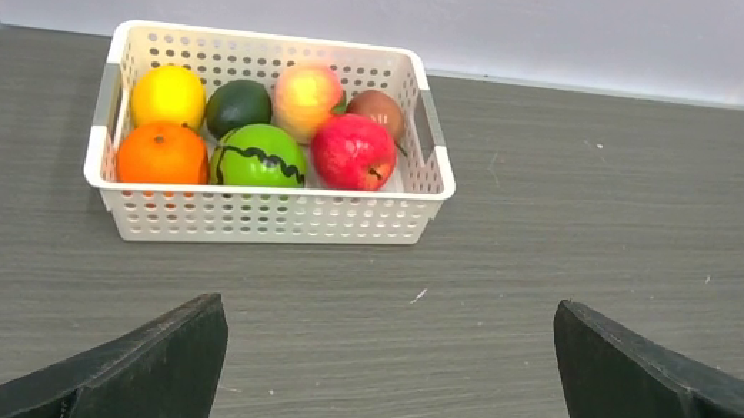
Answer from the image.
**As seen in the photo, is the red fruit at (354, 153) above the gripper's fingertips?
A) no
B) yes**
B

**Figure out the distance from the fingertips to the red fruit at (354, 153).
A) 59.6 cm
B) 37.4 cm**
B

